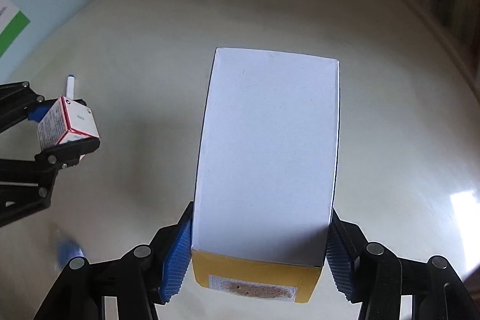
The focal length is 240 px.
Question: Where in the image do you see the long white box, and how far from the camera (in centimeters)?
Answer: (268, 149), 9.2 cm

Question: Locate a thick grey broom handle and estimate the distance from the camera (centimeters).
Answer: Not visible

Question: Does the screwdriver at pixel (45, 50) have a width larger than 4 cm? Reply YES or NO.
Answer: Screwdriver not found

